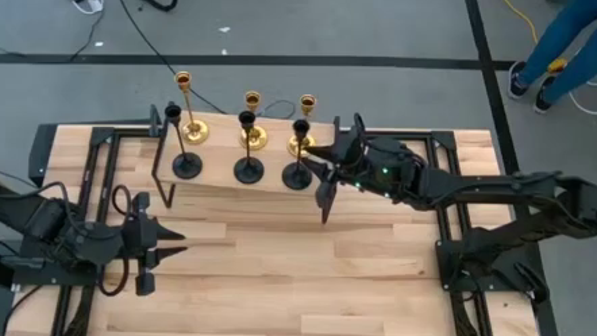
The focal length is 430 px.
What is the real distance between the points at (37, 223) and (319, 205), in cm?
50.0
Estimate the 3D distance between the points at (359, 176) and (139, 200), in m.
0.410
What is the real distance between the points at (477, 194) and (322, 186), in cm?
26.9
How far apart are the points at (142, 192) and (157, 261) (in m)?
0.126
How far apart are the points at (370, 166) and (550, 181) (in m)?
0.290
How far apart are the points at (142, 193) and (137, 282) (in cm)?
15.7
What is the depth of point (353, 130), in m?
0.870
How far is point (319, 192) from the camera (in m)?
0.820
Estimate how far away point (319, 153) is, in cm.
90.4
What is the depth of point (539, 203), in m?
0.681
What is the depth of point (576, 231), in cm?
68.3
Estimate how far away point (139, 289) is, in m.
0.724
